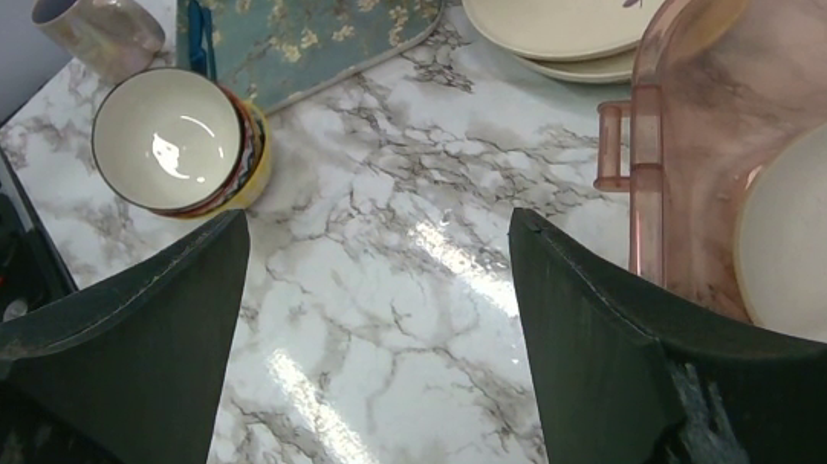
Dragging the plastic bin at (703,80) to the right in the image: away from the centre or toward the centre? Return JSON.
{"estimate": "away from the centre"}

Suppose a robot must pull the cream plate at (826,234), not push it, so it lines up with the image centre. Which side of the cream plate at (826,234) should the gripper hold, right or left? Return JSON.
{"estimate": "left"}

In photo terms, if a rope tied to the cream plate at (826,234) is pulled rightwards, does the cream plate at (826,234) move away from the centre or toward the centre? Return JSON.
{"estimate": "away from the centre"}

